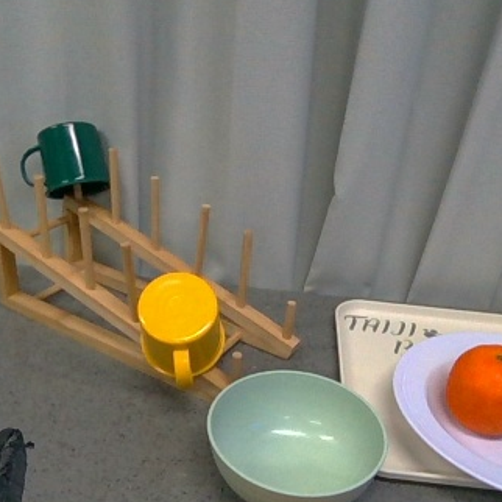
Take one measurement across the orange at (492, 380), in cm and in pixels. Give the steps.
True span ≈ 7.8 cm
Endpoints: (492, 345), (492, 435)
Apparent span = 435 - 345 = 90 px
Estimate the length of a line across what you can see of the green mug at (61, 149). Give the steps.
True span ≈ 7.3 cm
Endpoints: (59, 124), (66, 192)
Apparent span = √((66 - 59)² + (192 - 124)²) = 68 px
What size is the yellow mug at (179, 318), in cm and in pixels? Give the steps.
True span ≈ 9.4 cm
Endpoints: (174, 274), (188, 385)
Apparent span = √((188 - 174)² + (385 - 274)²) = 112 px
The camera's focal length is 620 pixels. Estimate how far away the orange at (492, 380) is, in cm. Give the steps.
Depth = focal length · true span / apparent span = 620 · 7.8 / 90 = 53.7 cm
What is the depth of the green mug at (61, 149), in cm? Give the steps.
Depth = focal length · true span / apparent span = 620 · 7.3 / 68 = 66.6 cm
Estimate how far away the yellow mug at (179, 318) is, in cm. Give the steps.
Depth = focal length · true span / apparent span = 620 · 9.4 / 112 = 52.0 cm
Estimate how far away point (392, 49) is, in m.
0.59
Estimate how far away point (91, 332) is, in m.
0.64
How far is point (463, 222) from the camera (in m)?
0.69
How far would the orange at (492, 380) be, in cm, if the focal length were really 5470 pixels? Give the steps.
Depth = focal length · true span / apparent span = 5470 · 7.8 / 90 = 474.1 cm
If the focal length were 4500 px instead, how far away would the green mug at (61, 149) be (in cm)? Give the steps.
Depth = focal length · true span / apparent span = 4500 · 7.3 / 68 = 483.1 cm
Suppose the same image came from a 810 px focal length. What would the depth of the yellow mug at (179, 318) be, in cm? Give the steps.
Depth = focal length · true span / apparent span = 810 · 9.4 / 112 = 68.0 cm
